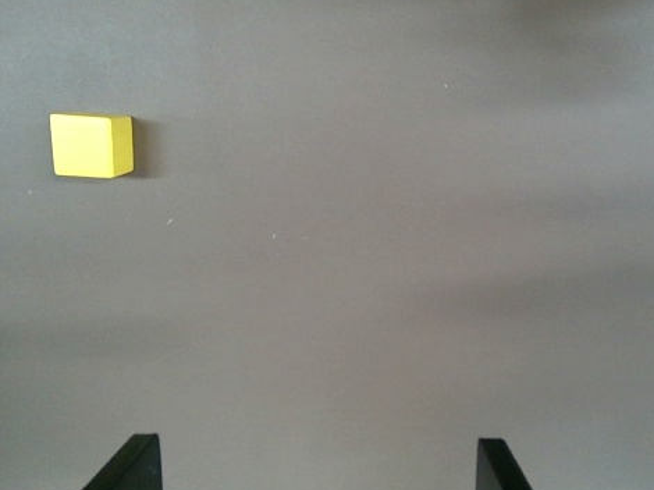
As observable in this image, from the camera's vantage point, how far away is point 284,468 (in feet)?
1.930

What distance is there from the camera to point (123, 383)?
56.6 cm

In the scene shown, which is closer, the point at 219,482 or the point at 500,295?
the point at 500,295

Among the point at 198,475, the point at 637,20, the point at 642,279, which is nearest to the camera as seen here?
the point at 637,20

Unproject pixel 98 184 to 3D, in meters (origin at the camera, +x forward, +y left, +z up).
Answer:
(0.514, 0.212, 0.056)

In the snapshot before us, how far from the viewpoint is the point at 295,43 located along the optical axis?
1.566ft

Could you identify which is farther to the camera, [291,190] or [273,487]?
[273,487]

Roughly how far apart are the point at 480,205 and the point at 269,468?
1.186 feet

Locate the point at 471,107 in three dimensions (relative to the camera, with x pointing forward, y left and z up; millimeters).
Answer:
(486, -132, 125)

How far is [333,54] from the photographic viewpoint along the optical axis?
479 millimetres

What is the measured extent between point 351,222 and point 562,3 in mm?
270

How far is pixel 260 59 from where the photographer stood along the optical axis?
1.580 feet

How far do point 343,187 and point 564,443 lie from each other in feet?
1.223

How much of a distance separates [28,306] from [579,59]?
0.575 m

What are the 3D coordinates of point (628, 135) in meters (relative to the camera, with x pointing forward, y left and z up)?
(0.488, -0.283, 0.103)

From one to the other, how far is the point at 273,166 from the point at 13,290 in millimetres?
286

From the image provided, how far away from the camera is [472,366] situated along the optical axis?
1.807 ft

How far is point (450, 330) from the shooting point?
54.1 cm

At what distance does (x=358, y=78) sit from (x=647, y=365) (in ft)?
1.381

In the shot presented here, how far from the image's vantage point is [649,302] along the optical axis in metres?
0.528

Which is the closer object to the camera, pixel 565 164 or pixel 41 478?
pixel 565 164

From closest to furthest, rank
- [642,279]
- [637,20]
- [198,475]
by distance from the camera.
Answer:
1. [637,20]
2. [642,279]
3. [198,475]

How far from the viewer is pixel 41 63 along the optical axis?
488 mm
